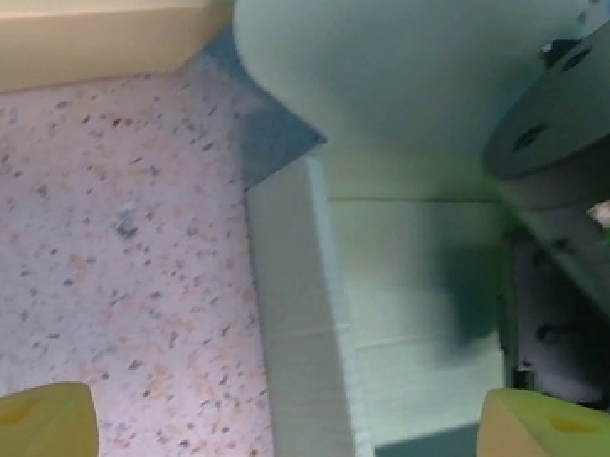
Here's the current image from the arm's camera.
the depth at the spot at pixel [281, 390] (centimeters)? 19.9 centimeters
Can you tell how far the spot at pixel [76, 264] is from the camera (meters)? 0.183 meters
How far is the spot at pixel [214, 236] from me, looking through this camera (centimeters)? 21.0 centimeters
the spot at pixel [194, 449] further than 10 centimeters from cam Yes
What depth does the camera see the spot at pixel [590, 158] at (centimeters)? 9.5 centimeters
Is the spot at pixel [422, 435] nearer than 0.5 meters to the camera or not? Yes
